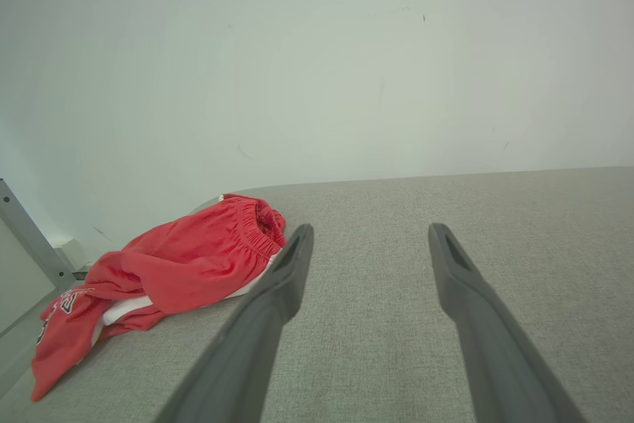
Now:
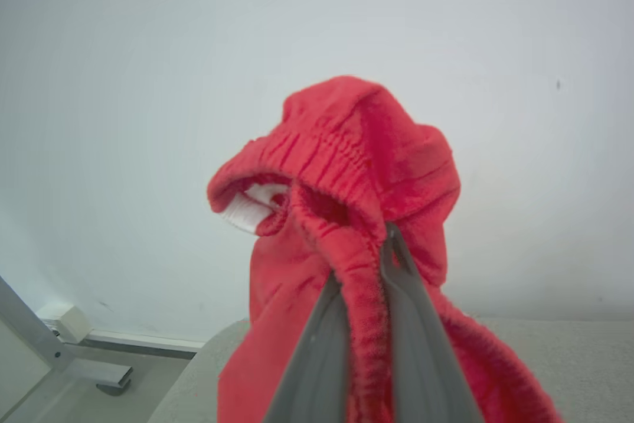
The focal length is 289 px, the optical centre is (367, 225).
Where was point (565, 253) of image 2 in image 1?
[454, 132]
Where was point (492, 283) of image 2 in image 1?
[410, 163]
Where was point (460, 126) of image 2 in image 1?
[367, 41]
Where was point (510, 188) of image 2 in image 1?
[408, 83]
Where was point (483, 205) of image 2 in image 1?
[393, 99]
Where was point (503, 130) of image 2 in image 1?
[396, 41]
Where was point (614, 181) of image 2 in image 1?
[474, 72]
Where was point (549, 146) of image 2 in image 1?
[427, 50]
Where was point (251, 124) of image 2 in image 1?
[226, 51]
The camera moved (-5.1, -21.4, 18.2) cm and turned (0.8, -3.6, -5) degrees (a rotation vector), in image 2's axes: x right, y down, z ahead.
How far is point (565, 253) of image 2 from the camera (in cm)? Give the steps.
In image 1: (454, 132)
Lens distortion: small
With the camera's turn undone = (454, 132) rotated by (-0.8, 3.6, 5) degrees = (482, 143)
Disparity in y = 143 - 253 = -110 px
Pixels from centre = 143 - 225 = -82 px
Depth = (focal length * move down - pixels from centre * move ahead) / disparity = (289 * (-21.4) - (-82) * 18.2) / (-110) = (-6184.6 - (-1492.4)) / (-110) = -4692.2 / (-110) = 42.7 cm
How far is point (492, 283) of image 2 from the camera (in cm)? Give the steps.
In image 1: (410, 163)
Lens distortion: small
With the camera's turn undone = (410, 163) rotated by (-0.8, 3.6, 5) degrees = (434, 171)
Disparity in y = 171 - 283 = -112 px
Pixels from centre = 171 - 225 = -54 px
Depth = (focal length * move down - pixels from centre * move ahead) / disparity = (289 * (-21.4) - (-54) * 18.2) / (-112) = (-6184.6 - (-982.8)) / (-112) = -5201.8 / (-112) = 46.4 cm
